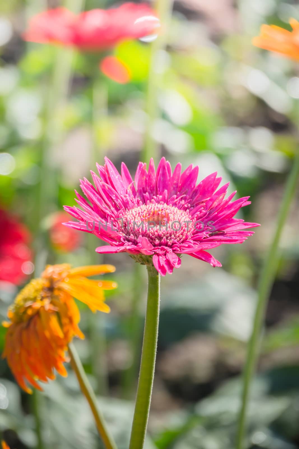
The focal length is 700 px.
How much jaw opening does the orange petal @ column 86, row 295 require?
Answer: About 0.8 centimeters, judging by the image.
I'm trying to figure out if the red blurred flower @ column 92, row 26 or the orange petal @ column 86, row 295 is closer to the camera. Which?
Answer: The orange petal is in front.
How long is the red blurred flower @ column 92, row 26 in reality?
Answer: Somewhere around 9.7 centimeters.
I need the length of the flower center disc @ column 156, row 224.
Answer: 3.4 centimeters end to end.
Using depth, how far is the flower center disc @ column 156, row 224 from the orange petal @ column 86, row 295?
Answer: Roughly 4.5 centimeters in a straight line.
